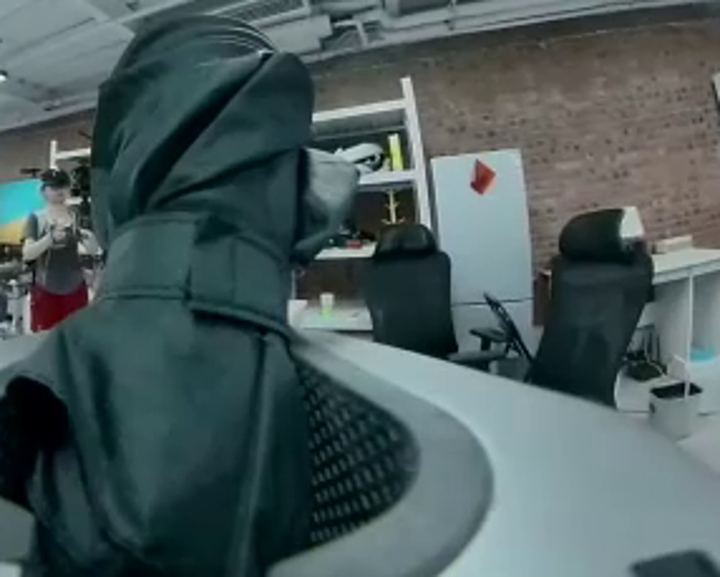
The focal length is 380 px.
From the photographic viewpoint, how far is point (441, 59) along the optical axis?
276.2 centimetres

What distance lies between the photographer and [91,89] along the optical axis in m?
2.95

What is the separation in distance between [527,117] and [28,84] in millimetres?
4882

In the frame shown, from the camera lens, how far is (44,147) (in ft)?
10.10

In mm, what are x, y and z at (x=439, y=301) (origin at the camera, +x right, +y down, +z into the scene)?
(424, 73, 2263)

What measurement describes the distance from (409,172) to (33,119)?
4.17 m

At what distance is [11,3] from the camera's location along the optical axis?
135.2 centimetres

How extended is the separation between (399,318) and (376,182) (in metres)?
0.82

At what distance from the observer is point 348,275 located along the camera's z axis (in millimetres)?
3041

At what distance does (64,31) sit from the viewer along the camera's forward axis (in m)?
1.92

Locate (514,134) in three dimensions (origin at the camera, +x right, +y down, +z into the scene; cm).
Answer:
(121.2, -103.4, 284.5)

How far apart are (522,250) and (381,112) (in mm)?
1169

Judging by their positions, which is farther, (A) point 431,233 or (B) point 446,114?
(B) point 446,114

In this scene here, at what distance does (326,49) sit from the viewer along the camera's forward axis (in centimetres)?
267.0

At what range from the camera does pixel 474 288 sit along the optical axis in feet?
7.98

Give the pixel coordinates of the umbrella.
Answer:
(174, 333)
